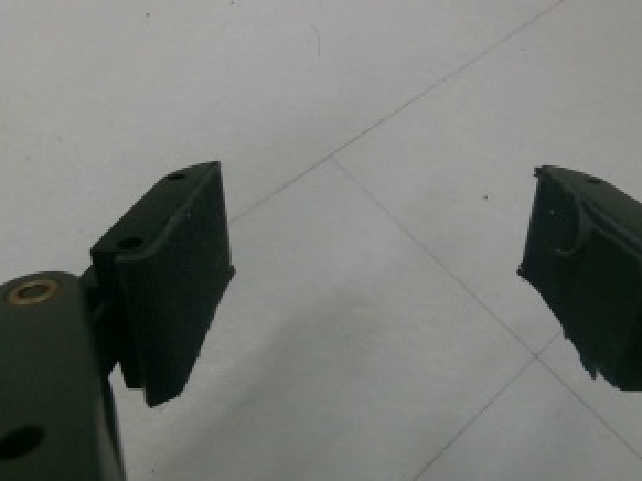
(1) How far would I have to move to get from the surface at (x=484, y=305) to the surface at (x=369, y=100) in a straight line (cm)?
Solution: 8.8 centimeters
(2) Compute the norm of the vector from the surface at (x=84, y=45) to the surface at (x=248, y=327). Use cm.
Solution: 14.2 centimeters
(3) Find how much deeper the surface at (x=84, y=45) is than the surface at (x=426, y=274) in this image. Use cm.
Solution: 5.5 centimeters
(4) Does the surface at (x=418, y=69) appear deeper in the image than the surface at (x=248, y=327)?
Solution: yes
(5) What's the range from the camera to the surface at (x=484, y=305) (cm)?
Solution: 13.9 centimeters
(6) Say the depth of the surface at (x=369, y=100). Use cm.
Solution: 18.0 centimeters
